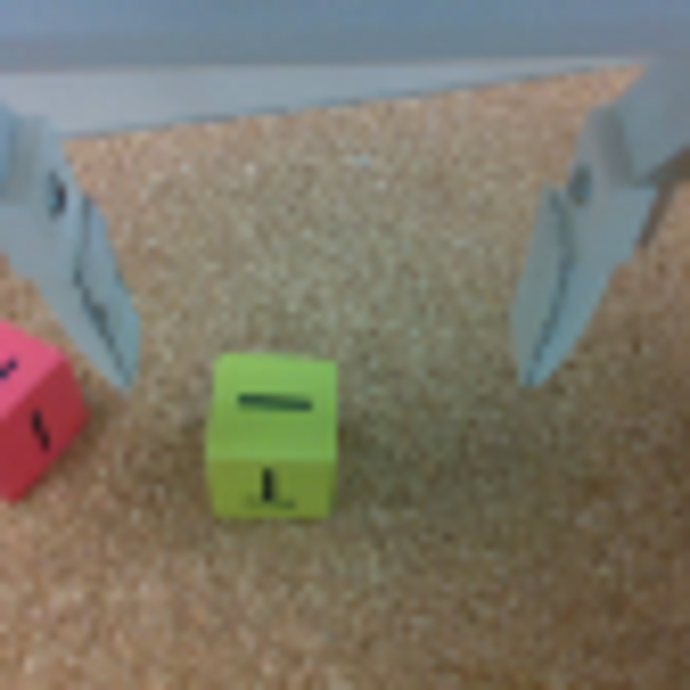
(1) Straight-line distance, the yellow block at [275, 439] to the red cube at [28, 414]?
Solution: About 6.7 cm.
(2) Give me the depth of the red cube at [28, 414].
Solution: Depth: 23.3 cm.
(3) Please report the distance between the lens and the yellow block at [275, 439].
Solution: 22.4 cm from the camera.
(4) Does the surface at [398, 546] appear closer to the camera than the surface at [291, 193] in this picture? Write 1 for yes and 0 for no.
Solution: 1
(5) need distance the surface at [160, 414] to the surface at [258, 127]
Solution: It comes to 13.8 cm.
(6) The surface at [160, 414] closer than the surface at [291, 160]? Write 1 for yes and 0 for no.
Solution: 1
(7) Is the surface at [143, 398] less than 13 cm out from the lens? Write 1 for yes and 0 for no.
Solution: 0
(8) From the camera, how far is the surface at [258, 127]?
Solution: Its depth is about 34.8 cm.
